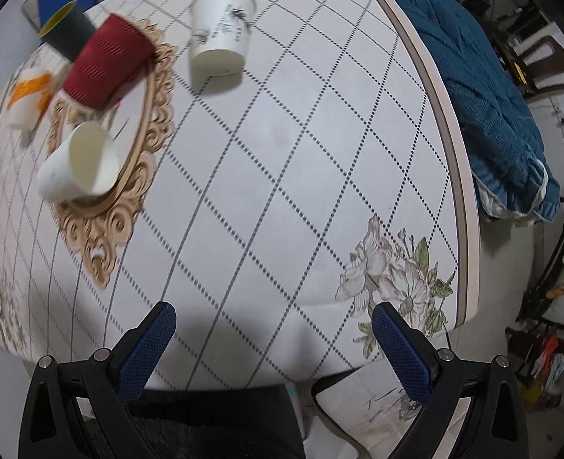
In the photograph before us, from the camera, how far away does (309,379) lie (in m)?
0.214

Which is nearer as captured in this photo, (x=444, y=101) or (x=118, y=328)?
(x=118, y=328)

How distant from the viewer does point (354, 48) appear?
8.58 inches

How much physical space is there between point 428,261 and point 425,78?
239 mm

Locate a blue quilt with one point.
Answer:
(485, 102)

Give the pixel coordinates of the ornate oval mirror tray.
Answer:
(148, 102)

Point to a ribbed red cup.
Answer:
(105,60)

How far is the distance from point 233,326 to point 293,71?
268mm

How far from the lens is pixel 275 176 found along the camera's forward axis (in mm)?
213

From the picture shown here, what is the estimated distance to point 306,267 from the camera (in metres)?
0.214

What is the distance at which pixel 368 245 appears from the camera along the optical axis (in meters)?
0.218

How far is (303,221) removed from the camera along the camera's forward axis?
0.214 m

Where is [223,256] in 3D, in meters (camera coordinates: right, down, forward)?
(-0.053, 0.024, 0.210)

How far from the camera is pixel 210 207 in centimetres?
20.9

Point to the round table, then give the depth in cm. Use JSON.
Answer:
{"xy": [275, 166], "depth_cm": 21.3}

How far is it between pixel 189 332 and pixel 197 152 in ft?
0.581

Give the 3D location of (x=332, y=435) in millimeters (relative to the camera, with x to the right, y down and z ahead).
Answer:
(204, 783, 633)

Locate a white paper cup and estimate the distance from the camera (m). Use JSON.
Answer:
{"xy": [78, 162], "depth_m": 0.144}

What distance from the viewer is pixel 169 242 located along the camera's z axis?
0.206m

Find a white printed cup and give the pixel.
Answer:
[221,27]

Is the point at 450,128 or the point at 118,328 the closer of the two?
the point at 118,328

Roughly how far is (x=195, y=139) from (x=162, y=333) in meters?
0.181
